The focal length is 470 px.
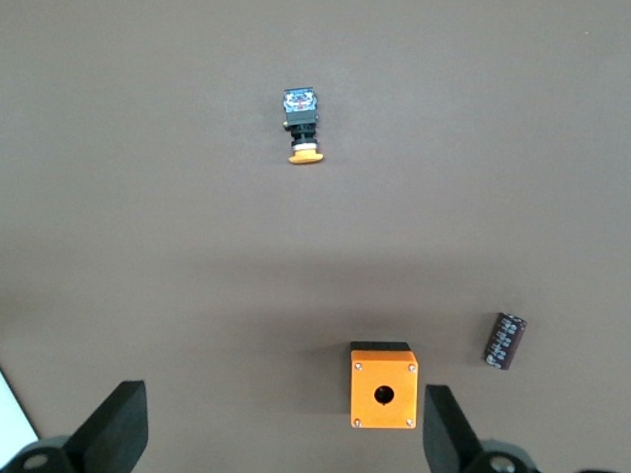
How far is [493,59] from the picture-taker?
0.533 m

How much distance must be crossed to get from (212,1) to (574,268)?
528 mm

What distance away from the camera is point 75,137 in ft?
1.836

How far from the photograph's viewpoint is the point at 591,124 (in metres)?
0.538

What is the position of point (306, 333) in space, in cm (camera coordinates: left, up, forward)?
(1.1, -11.8, 58.2)

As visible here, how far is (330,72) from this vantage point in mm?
540

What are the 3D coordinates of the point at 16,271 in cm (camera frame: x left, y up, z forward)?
(36.8, -4.4, 58.3)

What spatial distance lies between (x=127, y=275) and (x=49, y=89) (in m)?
0.238

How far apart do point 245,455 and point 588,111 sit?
589 mm

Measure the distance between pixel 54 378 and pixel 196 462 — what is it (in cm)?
20.8

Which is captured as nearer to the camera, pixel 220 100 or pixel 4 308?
pixel 220 100

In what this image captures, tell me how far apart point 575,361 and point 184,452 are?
1.645 feet

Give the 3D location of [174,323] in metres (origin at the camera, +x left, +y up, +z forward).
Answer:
(0.173, -0.106, 0.585)

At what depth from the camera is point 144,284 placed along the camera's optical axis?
58.0 centimetres

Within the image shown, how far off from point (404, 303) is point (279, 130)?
255 millimetres

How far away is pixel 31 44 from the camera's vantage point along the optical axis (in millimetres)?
547

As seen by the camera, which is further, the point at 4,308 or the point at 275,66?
the point at 4,308

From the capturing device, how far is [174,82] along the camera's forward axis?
1.796 feet

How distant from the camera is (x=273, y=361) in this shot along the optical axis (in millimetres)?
588

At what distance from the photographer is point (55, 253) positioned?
579 mm
